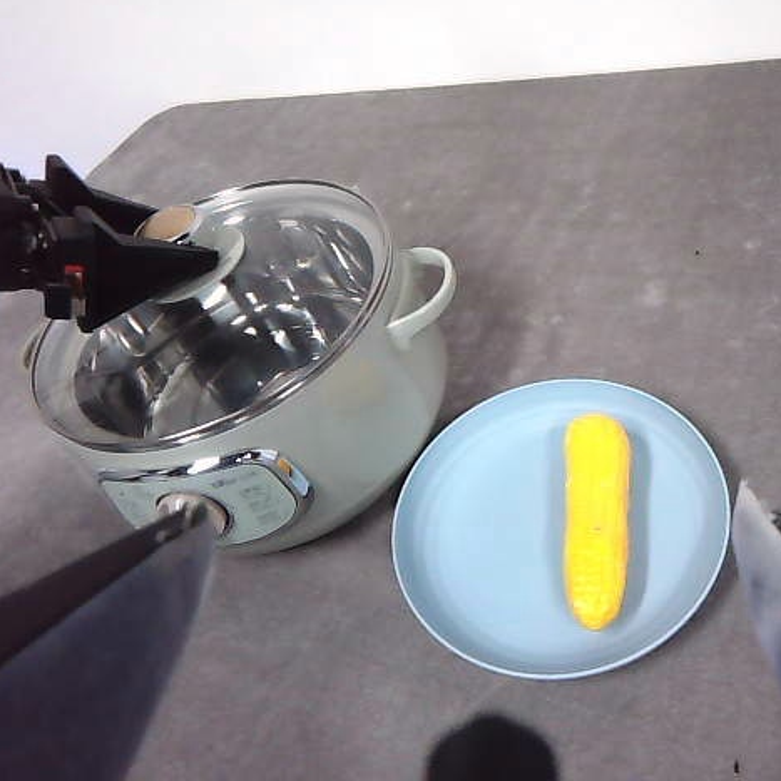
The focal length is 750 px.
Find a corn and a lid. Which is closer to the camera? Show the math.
Corn: at (594, 442), depth ≈ 44.8 cm
Lid: at (189, 363), depth ≈ 53.9 cm
Depths: 44.8 < 53.9
Closer: corn
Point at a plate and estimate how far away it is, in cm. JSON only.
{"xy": [479, 509], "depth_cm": 47.6}
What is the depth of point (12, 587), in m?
0.537
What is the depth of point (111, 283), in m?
0.417
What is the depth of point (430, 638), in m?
0.432
